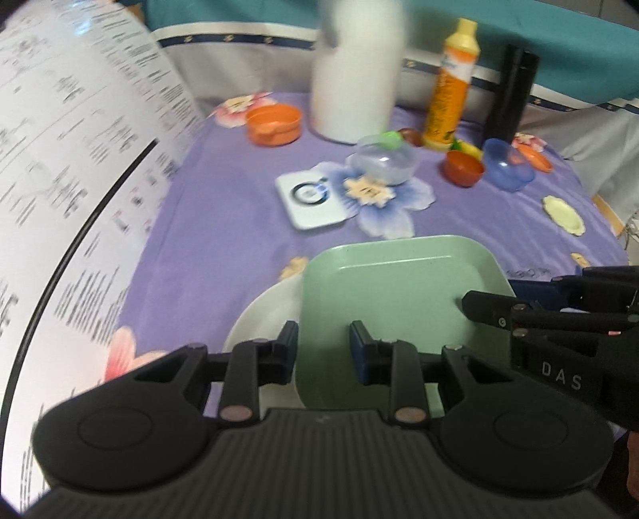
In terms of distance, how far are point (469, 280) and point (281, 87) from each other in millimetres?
529

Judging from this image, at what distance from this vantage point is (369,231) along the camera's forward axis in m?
0.331

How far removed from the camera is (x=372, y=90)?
393mm

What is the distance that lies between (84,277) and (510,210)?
568mm

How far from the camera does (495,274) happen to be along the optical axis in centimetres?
18.1

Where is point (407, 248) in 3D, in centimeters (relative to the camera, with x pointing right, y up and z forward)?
(6.0, 0.5, 20.4)

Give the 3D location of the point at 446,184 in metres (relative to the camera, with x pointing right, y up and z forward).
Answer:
(0.186, 0.107, 0.407)

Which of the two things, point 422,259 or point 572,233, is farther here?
point 572,233

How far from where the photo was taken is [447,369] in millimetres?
84

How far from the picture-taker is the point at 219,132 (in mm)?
451

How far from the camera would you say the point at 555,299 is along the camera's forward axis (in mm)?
139

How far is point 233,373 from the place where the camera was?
0.080m

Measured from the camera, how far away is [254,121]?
45.7 centimetres

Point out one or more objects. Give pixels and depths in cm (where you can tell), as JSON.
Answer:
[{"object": "printed sheet", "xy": [68, 180]}, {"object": "white round plate", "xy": [264, 315], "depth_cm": 24.0}, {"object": "green square plate", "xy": [391, 296], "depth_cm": 18.9}]

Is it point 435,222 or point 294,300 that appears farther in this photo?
point 435,222

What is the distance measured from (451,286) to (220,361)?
0.517 ft

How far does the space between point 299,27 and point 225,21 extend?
0.157m

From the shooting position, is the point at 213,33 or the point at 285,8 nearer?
the point at 285,8
